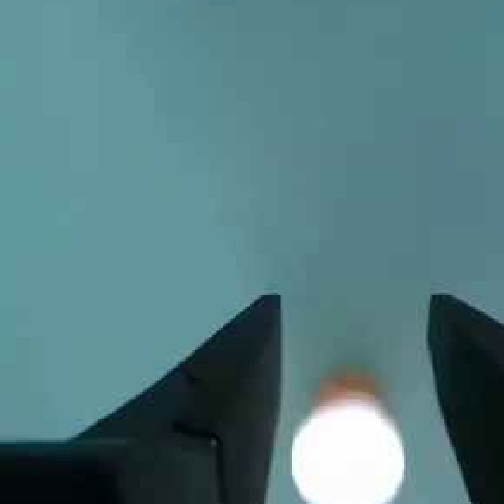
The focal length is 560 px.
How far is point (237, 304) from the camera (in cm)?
29.6
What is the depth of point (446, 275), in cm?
29.0
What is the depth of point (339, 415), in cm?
23.1
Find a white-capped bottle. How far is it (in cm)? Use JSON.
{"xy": [346, 461], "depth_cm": 23.0}
